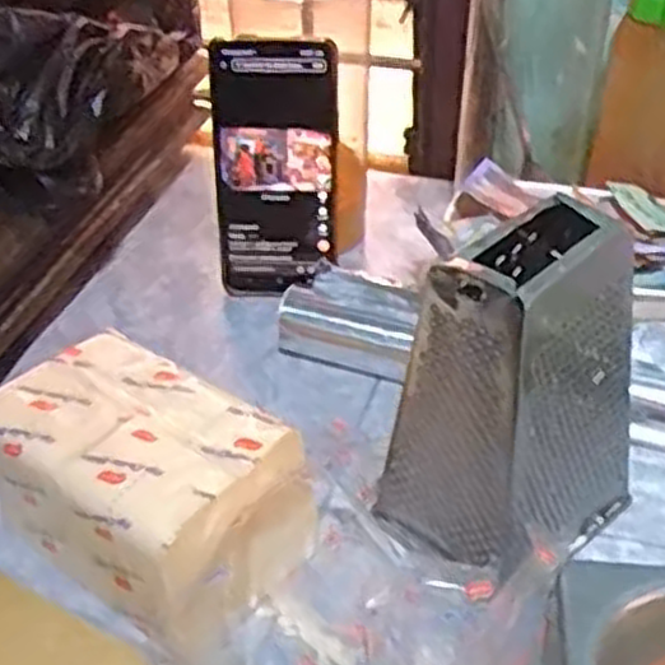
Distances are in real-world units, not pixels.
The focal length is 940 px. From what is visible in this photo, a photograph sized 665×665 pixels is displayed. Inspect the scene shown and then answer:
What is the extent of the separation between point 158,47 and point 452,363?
370 mm

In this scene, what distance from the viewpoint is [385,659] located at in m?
0.416

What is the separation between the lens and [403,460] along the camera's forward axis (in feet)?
1.468

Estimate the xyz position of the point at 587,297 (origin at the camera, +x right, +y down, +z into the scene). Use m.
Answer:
(0.105, -0.014, 0.386)

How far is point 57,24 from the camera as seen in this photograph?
22.96 inches

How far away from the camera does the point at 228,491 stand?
397 millimetres

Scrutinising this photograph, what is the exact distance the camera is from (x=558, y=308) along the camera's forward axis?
370 millimetres

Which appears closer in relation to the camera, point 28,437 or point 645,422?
point 28,437

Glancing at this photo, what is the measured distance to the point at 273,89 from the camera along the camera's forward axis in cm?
57.8

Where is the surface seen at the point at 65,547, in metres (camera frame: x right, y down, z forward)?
(-0.127, 0.102, 0.447)

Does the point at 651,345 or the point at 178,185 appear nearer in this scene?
the point at 651,345

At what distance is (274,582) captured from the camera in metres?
0.449

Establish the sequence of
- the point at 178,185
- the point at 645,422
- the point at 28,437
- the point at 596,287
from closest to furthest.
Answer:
1. the point at 596,287
2. the point at 28,437
3. the point at 645,422
4. the point at 178,185

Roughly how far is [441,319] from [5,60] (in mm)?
321

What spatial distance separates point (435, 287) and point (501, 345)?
36 millimetres

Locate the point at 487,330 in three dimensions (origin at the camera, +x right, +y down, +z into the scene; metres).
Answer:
(0.062, -0.001, 0.375)

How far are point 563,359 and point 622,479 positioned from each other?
0.125 m

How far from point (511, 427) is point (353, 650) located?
12.8 cm

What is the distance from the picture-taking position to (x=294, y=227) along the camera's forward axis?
24.28 inches

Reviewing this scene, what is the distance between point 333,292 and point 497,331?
0.737ft

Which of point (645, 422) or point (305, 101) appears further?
point (305, 101)

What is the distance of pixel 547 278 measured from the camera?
363 millimetres

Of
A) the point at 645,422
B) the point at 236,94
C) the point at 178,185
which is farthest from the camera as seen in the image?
the point at 178,185
